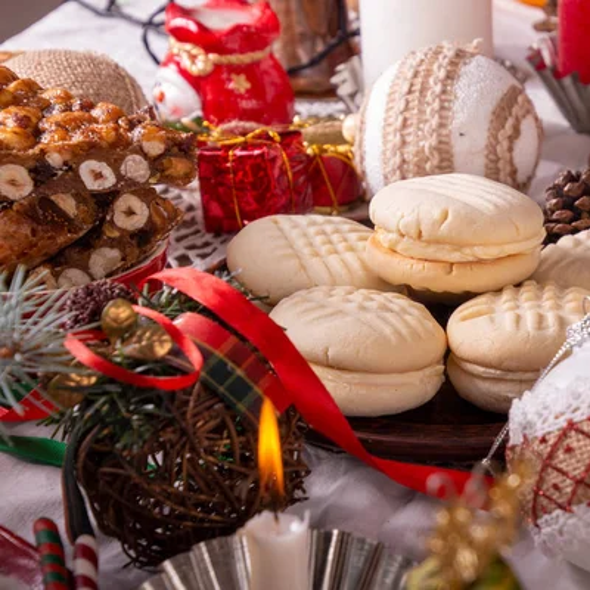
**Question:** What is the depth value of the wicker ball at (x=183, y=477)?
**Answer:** Approximately 49.2 centimeters.

